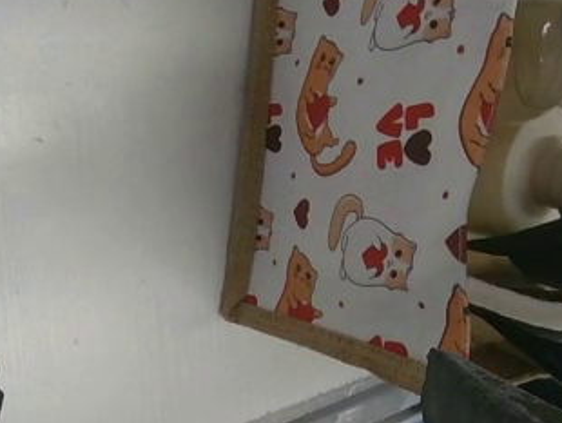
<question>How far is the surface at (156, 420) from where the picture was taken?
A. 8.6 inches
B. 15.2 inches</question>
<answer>B</answer>
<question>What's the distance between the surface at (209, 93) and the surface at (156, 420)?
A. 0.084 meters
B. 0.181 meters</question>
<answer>B</answer>
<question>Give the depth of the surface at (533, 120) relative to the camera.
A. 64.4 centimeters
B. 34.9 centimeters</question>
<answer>B</answer>
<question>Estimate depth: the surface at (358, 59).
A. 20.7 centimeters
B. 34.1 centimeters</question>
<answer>B</answer>
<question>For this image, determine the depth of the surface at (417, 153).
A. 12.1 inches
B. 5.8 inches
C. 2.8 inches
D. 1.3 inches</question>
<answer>A</answer>
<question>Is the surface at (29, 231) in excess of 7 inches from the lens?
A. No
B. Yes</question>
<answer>B</answer>
